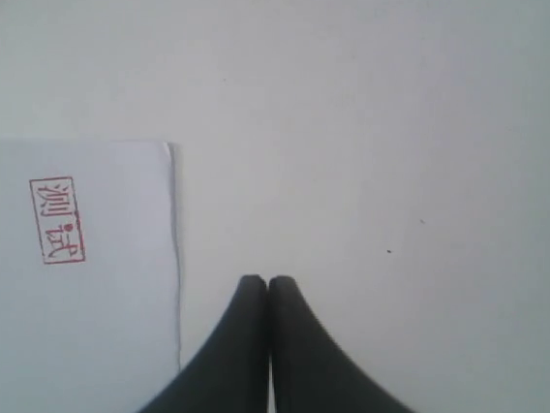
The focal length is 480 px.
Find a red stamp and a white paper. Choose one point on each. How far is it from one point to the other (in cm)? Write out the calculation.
Red stamp: at (54, 199), depth ≈ 23.0 cm
White paper: at (69, 342), depth ≈ 23.6 cm
Difference across the image ≈ 7.1 cm
Depth difference = 23.6 − 23.0 = 0.6 cm
Total distance = √(difference across the image² + depth difference²) = √(7.1² + 0.6²) = 7.1 cm
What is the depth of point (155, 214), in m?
0.23
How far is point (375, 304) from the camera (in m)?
0.23
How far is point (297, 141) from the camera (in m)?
0.22
